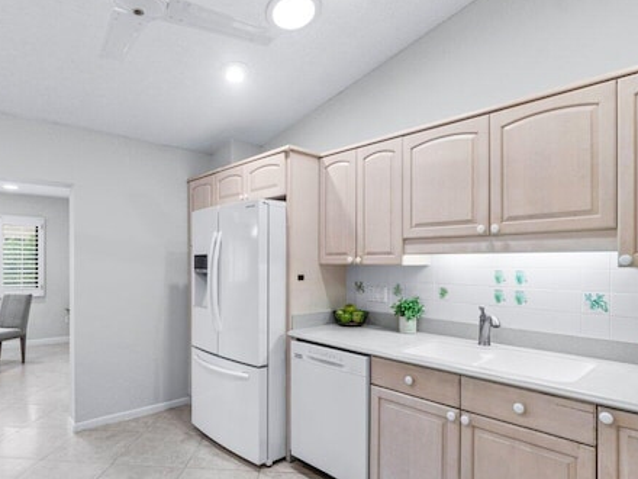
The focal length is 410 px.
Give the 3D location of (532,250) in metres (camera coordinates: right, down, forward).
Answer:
(1.00, 0.06, 2.03)

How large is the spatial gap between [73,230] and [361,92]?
2.48m

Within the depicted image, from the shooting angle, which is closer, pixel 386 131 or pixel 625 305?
pixel 625 305

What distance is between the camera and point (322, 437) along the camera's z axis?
2.44 m

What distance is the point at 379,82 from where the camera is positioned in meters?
3.05

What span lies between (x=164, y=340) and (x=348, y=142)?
7.73 ft

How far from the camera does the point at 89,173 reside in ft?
10.4

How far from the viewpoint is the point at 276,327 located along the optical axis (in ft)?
8.86

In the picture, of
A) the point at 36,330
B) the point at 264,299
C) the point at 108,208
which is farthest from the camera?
the point at 36,330

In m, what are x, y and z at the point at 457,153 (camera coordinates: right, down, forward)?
(0.72, -0.45, 2.28)

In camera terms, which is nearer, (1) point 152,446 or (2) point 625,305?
(2) point 625,305

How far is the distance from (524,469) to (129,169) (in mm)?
3390

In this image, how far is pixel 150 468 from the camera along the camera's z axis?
2.51 meters

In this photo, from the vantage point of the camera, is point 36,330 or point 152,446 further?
point 36,330

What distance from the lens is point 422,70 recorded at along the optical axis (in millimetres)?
2834

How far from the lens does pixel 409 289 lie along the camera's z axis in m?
2.85

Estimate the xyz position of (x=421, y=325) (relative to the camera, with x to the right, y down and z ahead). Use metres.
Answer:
(0.67, 0.58, 2.75)

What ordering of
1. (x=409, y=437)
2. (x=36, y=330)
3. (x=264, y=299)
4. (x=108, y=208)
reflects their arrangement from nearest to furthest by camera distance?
(x=409, y=437) < (x=264, y=299) < (x=108, y=208) < (x=36, y=330)

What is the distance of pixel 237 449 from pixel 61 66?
9.00 feet

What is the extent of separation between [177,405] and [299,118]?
284 centimetres

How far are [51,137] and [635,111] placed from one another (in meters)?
3.55

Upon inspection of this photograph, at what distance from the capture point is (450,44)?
272 cm

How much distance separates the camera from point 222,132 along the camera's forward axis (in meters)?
3.58
